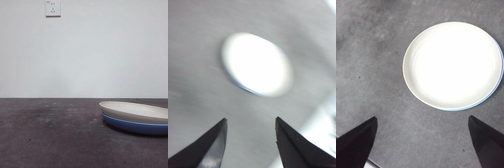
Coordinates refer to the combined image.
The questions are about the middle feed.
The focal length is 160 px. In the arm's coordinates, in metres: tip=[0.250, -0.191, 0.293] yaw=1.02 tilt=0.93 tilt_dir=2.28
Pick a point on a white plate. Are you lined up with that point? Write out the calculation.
White plate: pixel (257, 64)
Spot straight below the gripper: (205, 155)
Offset right in the picture: about 0.119 m
Offset up in the picture: about 0.263 m
Picture right, in the arm's axes = (cos(yaw), sin(yaw)) = (cos(1.02), sin(1.02)) = (0.523, 0.852)
Picture up, in the arm's axes = (-sin(yaw), cos(yaw)) = (-0.852, 0.523)
Move = offset right * picture right + offset up * picture up = 0.119 * (0.523, 0.852) + 0.263 * (-0.852, 0.523) = (-0.162, 0.239) m
Target = tip + move = (0.250, -0.191) + (-0.162, 0.239) = (0.088, 0.048) m
Distance to move = sqrt((-0.162)^2 + 0.239^2) = 0.289 m
Lined up (within 0.02 m)? 0.289 >= 0.02, so no
